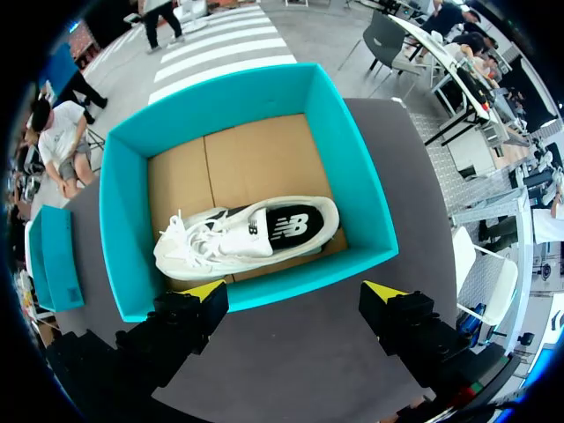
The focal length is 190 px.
[INFO] the surface at column 394, row 100 z distance from camera: 39.9 cm
[INFO] distance from the white shoe at column 248, row 233 to the surface at column 406, row 172: 37.4 cm
[INFO] closer to camera (the surface at column 315, row 331 vs the white shoe at column 248, row 233): the white shoe at column 248, row 233
[INFO] sensor-to-surface at column 344, row 191 distance: 28.4 cm
[INFO] measured distance the surface at column 315, row 331 to the surface at column 241, row 241: 23.2 cm
